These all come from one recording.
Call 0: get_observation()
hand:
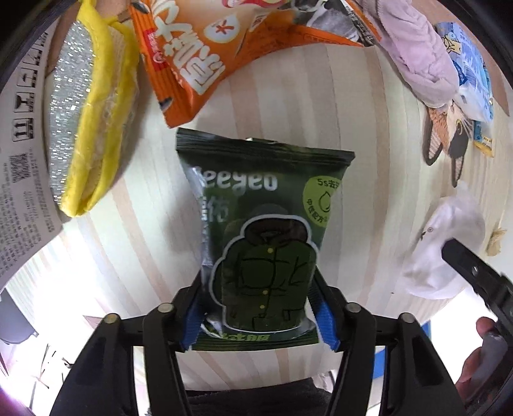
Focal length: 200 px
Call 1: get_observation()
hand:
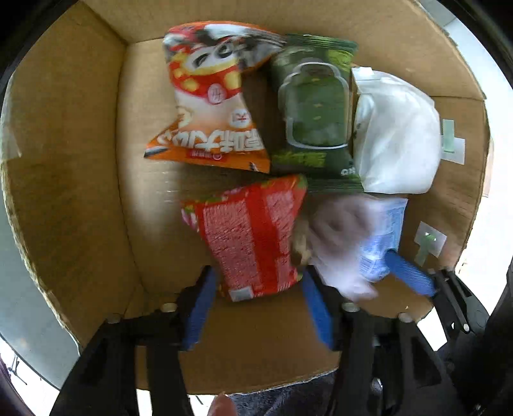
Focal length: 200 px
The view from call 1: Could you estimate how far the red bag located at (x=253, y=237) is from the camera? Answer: 13.8 centimeters
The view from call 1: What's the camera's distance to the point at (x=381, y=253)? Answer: 15.9 centimeters
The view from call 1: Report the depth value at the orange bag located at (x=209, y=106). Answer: 11.4 centimeters
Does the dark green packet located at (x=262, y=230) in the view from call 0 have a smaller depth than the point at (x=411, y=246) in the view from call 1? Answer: yes
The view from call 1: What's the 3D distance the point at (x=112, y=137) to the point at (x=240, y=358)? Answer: 20.7 centimeters
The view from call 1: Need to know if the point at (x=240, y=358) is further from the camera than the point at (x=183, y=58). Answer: yes
